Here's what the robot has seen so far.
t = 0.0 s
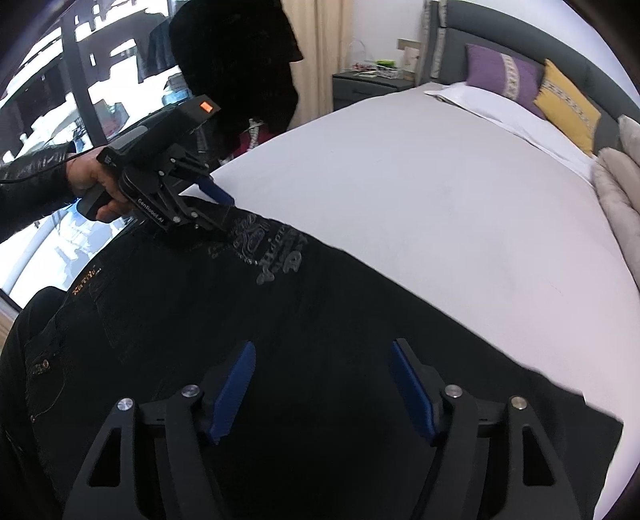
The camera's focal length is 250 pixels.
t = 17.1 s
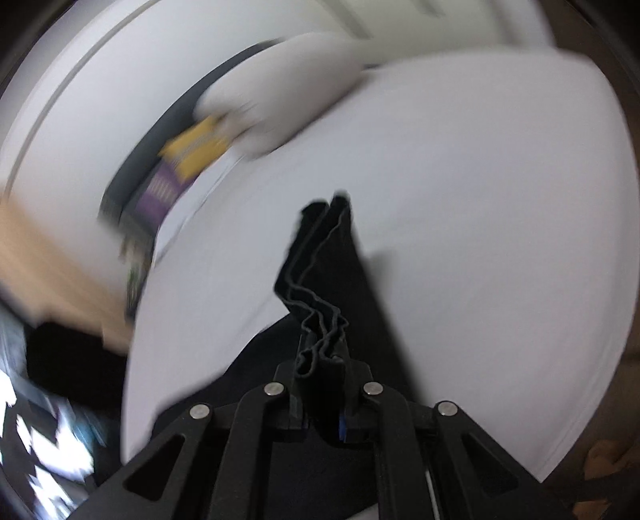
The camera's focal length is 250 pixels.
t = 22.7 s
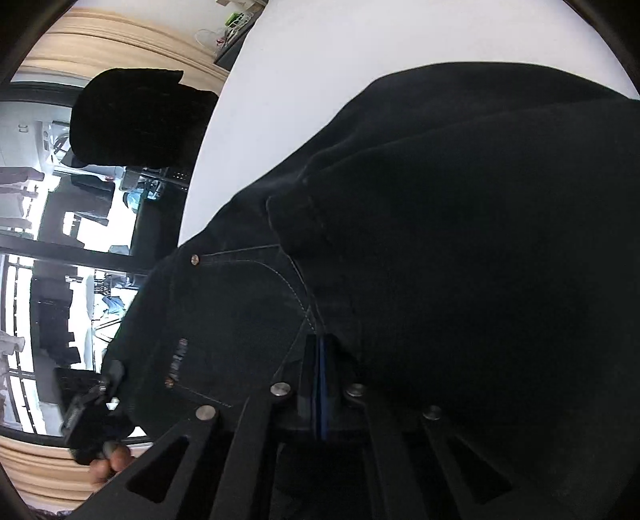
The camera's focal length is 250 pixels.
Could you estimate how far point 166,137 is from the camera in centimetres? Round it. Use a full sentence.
Point 166,137 is at a depth of 87 cm.

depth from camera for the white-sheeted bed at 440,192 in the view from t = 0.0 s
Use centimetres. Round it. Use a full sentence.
The photo places the white-sheeted bed at 440,192 in the view from t = 0.0 s at a depth of 34 cm.

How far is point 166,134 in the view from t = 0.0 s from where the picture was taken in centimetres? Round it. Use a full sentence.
In camera coordinates, point 166,134 in the view from t = 0.0 s has a depth of 18 cm.

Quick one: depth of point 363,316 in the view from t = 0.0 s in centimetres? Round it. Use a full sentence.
The distance from the camera to point 363,316 in the view from t = 0.0 s is 21 cm.

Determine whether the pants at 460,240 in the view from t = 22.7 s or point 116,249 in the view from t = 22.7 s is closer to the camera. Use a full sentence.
The pants at 460,240 in the view from t = 22.7 s and point 116,249 in the view from t = 22.7 s differ in depth, and the closer of them is the pants at 460,240 in the view from t = 22.7 s.

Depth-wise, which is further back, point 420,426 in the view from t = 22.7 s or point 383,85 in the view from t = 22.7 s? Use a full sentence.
Looking at point 420,426 in the view from t = 22.7 s and point 383,85 in the view from t = 22.7 s, the one further back is point 383,85 in the view from t = 22.7 s.

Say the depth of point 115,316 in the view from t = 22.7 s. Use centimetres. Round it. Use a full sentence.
Looking through the camera, point 115,316 in the view from t = 22.7 s is about 162 cm away.

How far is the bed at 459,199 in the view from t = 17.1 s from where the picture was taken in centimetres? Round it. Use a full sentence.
The bed at 459,199 in the view from t = 17.1 s is at a depth of 23 cm.

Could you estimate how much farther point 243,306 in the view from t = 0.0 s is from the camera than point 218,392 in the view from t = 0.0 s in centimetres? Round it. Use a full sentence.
Point 243,306 in the view from t = 0.0 s is more remote from the camera than point 218,392 in the view from t = 0.0 s by 14 cm.

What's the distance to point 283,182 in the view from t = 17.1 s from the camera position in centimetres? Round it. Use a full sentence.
The distance between the lens and point 283,182 in the view from t = 17.1 s is 57 cm.

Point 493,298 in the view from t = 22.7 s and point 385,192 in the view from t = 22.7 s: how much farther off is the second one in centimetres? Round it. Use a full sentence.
Compared with point 493,298 in the view from t = 22.7 s, point 385,192 in the view from t = 22.7 s is farther from the lens by 4 cm.

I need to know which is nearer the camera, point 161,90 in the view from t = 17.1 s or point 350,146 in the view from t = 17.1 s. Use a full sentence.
Looking at point 161,90 in the view from t = 17.1 s and point 350,146 in the view from t = 17.1 s, the camera sits closer to point 350,146 in the view from t = 17.1 s.

